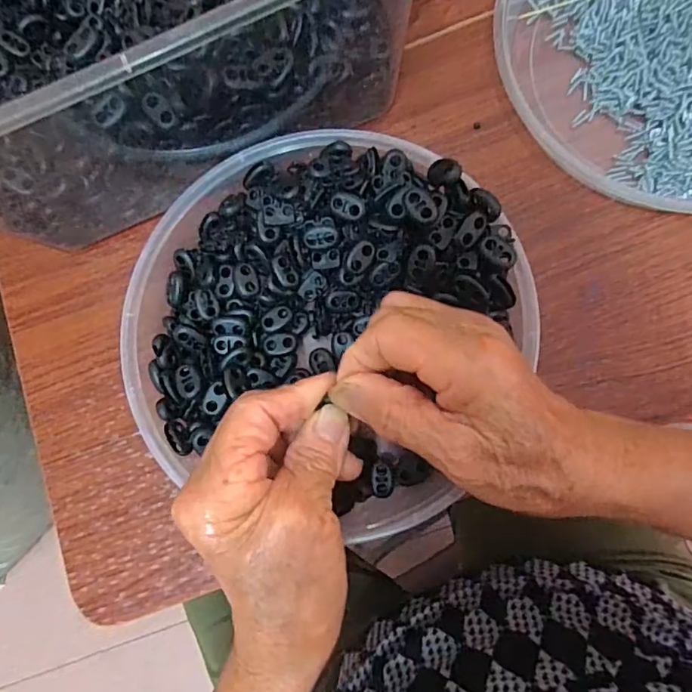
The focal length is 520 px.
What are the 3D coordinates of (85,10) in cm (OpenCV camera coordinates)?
(-17.8, -22.9, 35.6)

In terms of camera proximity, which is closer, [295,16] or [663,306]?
[295,16]

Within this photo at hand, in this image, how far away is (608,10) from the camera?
335 millimetres

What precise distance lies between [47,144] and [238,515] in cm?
24.1

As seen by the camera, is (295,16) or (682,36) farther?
(682,36)

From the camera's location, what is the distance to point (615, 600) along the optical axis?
320 millimetres

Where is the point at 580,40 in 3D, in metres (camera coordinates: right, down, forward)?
(0.153, -0.200, 0.340)

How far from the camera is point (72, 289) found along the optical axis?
35.7cm

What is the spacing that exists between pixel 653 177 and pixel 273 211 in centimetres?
22.9

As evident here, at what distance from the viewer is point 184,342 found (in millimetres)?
307

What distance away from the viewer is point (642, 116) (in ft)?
1.07

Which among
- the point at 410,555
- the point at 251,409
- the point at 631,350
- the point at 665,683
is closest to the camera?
the point at 251,409

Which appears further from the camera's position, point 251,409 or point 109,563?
point 109,563

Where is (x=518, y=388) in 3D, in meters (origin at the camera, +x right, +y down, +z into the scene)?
(0.062, 0.015, 0.188)

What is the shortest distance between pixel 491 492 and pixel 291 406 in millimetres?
86

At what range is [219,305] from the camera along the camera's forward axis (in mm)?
316

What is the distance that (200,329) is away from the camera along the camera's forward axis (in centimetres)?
31.4

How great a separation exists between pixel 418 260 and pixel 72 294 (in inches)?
9.31

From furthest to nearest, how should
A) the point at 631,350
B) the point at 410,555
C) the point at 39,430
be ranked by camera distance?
the point at 410,555 → the point at 39,430 → the point at 631,350

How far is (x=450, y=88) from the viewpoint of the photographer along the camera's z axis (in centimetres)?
35.5

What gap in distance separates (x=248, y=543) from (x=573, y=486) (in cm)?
12.3

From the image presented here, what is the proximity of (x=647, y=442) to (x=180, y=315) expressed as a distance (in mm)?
252

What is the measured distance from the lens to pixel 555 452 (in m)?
0.20
